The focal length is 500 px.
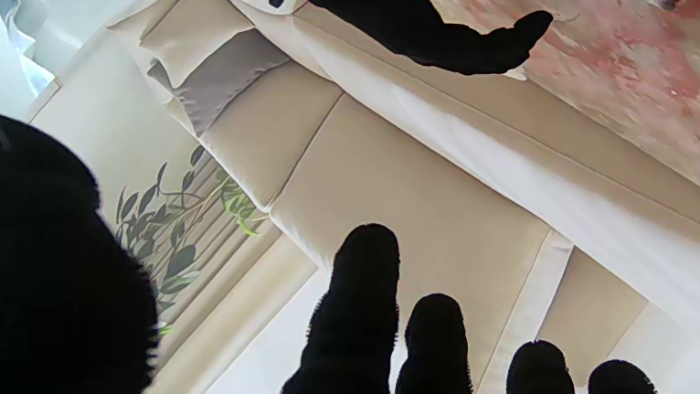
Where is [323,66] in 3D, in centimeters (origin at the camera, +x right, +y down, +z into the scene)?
(-3.7, -20.7, 80.3)

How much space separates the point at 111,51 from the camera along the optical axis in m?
1.120

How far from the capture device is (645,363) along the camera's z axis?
45.3cm

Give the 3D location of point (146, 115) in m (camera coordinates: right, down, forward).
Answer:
(-0.368, -0.150, 0.972)

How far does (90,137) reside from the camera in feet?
3.371

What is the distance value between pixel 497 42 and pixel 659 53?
4.69 inches

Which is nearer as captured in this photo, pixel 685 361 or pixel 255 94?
pixel 685 361

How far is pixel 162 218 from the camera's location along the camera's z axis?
84.2 centimetres

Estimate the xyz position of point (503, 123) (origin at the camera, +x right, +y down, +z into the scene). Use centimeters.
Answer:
(19.5, -9.2, 61.0)

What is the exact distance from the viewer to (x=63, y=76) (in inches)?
45.97

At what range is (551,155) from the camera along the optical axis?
0.565 metres

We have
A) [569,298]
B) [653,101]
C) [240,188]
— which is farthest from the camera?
[240,188]

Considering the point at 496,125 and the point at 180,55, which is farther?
the point at 180,55

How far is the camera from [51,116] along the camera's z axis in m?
1.121

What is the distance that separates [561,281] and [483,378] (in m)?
0.133

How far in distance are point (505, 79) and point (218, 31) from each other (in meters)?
0.580

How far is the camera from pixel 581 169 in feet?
1.784

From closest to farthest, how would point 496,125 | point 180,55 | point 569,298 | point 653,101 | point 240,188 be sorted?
point 653,101 < point 569,298 < point 496,125 < point 240,188 < point 180,55

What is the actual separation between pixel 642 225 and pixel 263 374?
48.4 cm

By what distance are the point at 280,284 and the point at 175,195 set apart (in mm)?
274

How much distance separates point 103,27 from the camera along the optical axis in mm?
1176

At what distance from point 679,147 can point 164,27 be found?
3.187ft

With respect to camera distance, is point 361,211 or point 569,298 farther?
point 361,211
